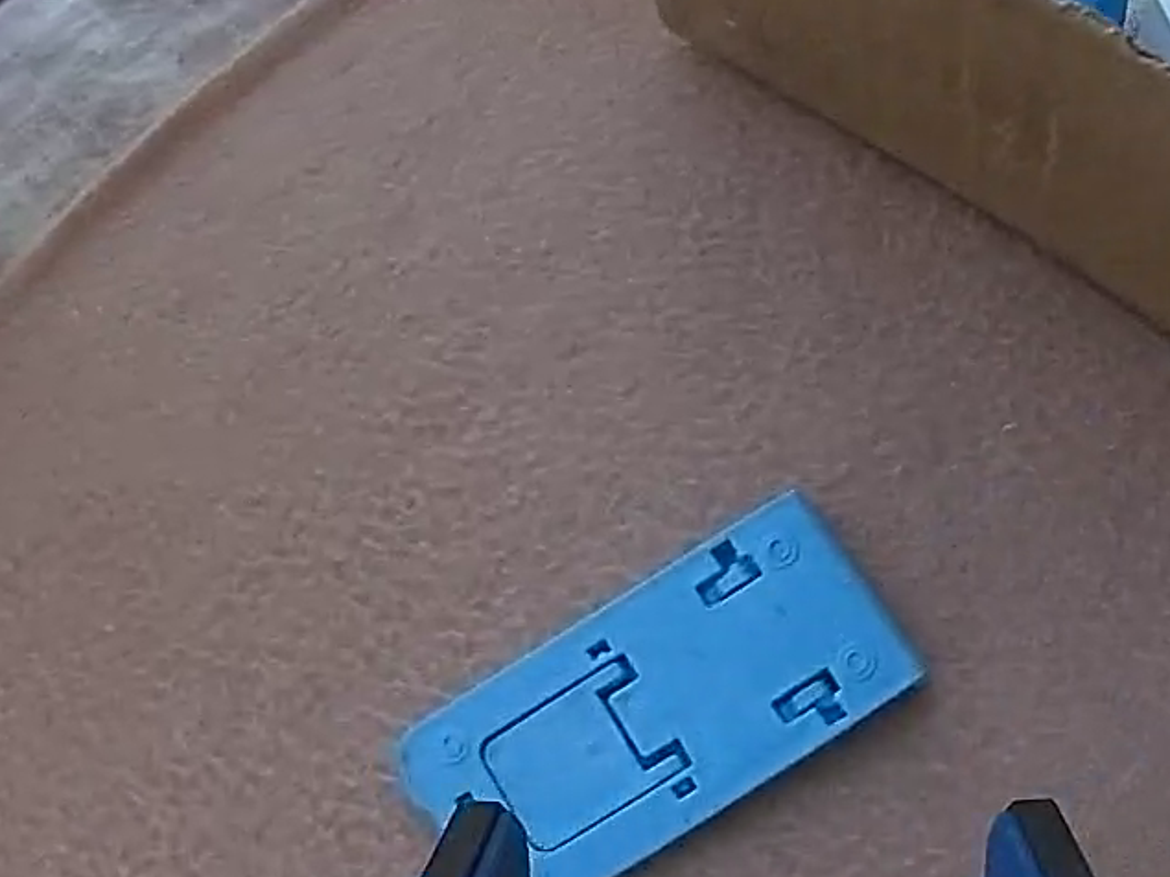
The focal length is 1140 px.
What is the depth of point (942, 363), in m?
0.194
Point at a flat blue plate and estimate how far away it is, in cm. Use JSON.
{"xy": [662, 693], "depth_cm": 16.8}
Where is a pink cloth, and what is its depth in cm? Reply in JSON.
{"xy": [231, 454], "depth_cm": 19.2}
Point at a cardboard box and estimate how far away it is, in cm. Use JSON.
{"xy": [1152, 196], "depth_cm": 16.0}
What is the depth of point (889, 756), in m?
0.170
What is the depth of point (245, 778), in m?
0.170
